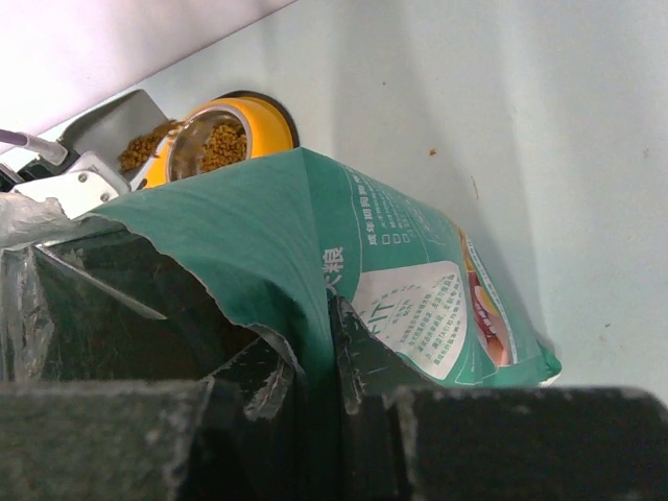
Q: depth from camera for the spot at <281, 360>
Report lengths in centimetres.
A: 8.9cm
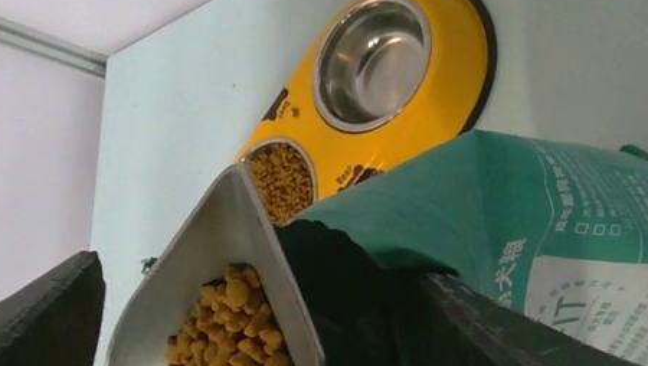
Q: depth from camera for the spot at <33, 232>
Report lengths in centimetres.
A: 92.6cm
